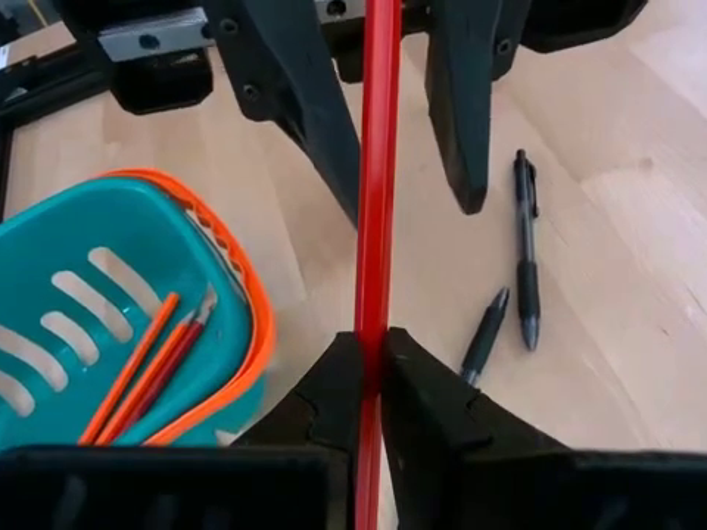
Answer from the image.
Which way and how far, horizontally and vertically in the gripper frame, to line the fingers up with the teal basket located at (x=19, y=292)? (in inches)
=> left by 7.8 / down by 2.2
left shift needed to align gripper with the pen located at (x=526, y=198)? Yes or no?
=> no
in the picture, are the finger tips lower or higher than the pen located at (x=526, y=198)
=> lower
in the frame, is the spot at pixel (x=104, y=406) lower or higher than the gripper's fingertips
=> lower
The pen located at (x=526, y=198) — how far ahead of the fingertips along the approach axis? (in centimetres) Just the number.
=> 20.2
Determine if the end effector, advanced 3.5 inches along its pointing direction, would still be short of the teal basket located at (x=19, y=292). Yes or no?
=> yes
